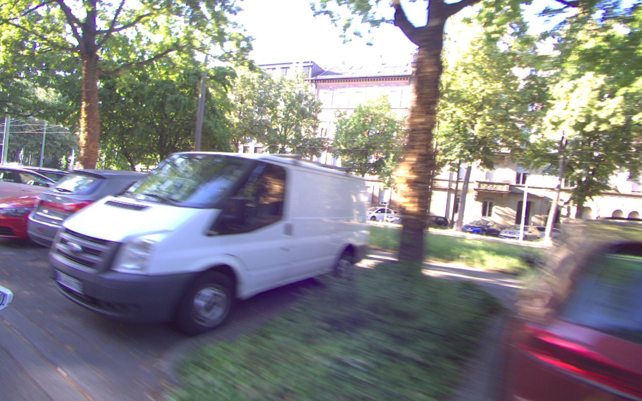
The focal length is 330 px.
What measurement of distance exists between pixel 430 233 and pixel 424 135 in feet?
4.22

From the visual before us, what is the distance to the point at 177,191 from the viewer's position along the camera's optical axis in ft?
12.0

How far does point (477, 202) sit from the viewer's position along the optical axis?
120 feet

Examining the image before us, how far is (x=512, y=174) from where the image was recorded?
35.6m

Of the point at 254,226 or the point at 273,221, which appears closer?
the point at 254,226

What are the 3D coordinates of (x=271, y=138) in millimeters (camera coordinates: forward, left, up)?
(30889, 4824, 6429)

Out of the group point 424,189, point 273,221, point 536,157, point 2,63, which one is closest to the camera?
point 273,221

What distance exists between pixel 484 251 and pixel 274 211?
7530 mm

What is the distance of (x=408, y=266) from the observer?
443 cm

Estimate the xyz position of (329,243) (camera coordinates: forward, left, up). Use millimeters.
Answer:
(5256, -117, -520)

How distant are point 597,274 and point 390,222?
27074mm

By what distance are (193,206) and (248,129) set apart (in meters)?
27.7

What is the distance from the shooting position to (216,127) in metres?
17.8

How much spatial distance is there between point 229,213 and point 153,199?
893 millimetres

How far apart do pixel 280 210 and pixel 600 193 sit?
32183mm

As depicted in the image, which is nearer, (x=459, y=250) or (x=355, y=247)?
(x=355, y=247)

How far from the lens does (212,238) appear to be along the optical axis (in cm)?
331

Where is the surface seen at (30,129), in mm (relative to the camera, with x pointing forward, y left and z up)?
(50149, 44366, 11695)

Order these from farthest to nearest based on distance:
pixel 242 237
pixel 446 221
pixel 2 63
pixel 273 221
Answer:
pixel 446 221 > pixel 2 63 > pixel 273 221 > pixel 242 237

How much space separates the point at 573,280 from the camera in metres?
1.74

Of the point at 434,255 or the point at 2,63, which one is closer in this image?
the point at 434,255

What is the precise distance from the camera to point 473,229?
85.7 ft

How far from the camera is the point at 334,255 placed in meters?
5.48
